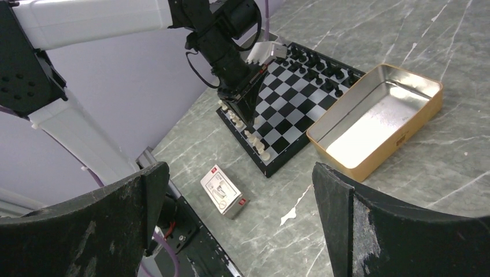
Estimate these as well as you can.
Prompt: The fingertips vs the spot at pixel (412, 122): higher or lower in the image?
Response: The fingertips are lower in the image.

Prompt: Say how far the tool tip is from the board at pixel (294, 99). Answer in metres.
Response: Around 0.428 meters to the board.

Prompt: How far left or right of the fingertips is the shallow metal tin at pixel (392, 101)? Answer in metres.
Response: 0.259 meters to the right to line up with the shallow metal tin.

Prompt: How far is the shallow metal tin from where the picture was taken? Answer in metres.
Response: That's 0.445 meters.

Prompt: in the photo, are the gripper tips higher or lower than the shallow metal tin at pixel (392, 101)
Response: In the photo, the gripper tips appear lower than the shallow metal tin at pixel (392, 101).

